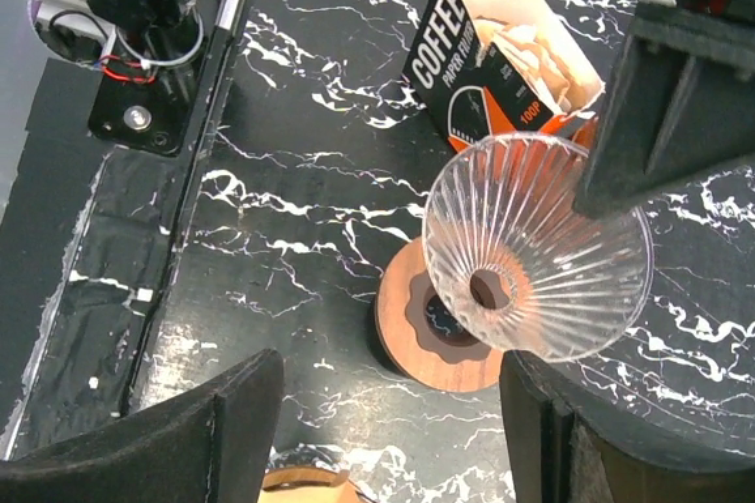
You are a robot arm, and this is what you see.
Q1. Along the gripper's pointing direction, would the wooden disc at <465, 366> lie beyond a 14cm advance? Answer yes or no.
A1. No.

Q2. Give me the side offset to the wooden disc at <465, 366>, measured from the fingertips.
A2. Right 3.7cm.

